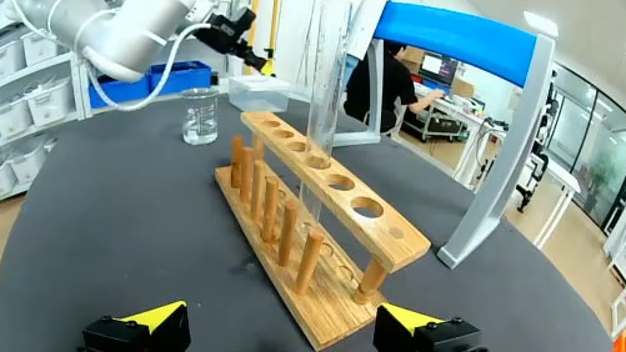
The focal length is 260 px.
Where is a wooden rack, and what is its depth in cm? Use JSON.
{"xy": [332, 300], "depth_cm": 18.8}
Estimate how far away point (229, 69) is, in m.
2.013
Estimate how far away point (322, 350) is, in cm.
16.9
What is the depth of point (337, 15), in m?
0.124
